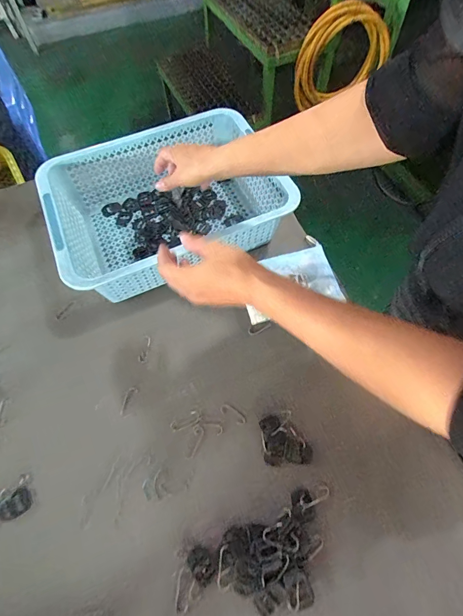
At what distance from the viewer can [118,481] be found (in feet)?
1.611

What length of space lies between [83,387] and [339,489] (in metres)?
0.395

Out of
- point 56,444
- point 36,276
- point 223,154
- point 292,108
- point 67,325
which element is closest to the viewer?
point 223,154

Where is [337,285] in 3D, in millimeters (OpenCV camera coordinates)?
(177, -39, 579)

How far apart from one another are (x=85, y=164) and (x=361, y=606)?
2.547 ft

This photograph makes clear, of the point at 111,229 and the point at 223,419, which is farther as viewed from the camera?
the point at 111,229

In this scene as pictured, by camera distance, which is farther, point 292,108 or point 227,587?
point 292,108

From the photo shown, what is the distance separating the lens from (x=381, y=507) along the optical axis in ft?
1.522

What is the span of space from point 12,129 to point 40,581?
0.967 metres

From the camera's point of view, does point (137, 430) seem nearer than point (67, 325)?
Yes

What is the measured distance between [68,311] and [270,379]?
0.369 m

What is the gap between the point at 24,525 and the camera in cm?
47.1

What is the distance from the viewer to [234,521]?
1.513 feet

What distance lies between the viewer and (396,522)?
0.457 m

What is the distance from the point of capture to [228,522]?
461 millimetres

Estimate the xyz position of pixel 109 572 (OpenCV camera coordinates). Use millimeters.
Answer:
(-150, 324, 446)

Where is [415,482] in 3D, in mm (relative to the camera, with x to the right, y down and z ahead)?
(242, 228, 469)

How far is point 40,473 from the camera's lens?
496 millimetres

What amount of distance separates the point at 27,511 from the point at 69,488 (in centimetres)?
5.6

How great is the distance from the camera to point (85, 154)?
61.6cm

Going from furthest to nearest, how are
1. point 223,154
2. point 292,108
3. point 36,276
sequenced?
point 292,108, point 36,276, point 223,154

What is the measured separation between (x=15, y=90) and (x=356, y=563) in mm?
1465

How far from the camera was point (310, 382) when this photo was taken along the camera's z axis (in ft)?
1.736
